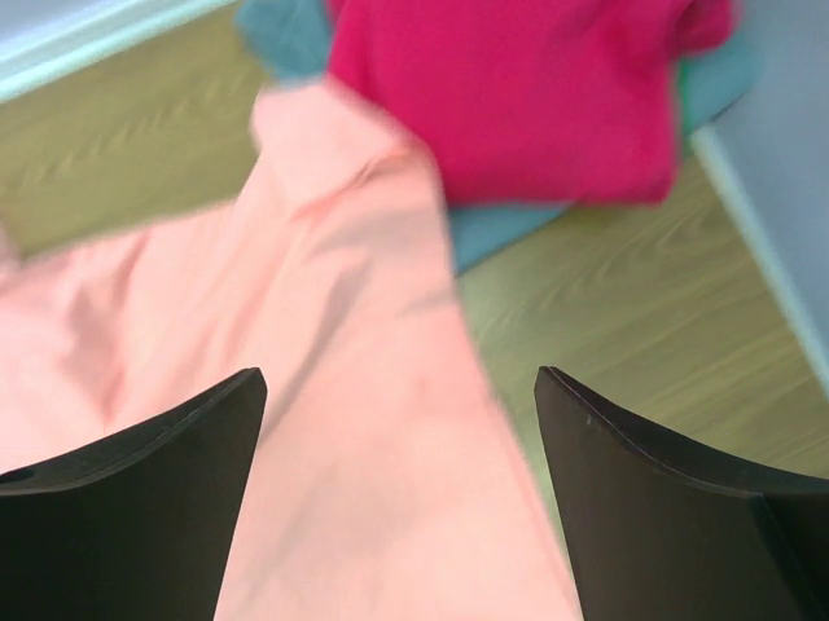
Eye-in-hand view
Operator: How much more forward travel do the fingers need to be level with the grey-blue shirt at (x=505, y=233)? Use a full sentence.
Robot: In the gripper's forward direction, the gap from the tips to the grey-blue shirt at (x=505, y=233) measures 6.5 inches.
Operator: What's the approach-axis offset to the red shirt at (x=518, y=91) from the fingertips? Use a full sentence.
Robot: Only counting the approach direction, the red shirt at (x=518, y=91) is forward of the fingertip plane by 7.1 inches.
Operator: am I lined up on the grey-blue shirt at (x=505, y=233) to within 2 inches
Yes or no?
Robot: No
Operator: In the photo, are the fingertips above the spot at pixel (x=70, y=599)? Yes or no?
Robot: Yes.
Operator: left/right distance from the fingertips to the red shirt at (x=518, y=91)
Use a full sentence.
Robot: Seen from the wrist camera, the red shirt at (x=518, y=91) is offset from the fingertips by 2.4 inches to the right.
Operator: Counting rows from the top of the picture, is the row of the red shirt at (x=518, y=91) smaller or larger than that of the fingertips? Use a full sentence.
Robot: The row number is smaller for the red shirt at (x=518, y=91).
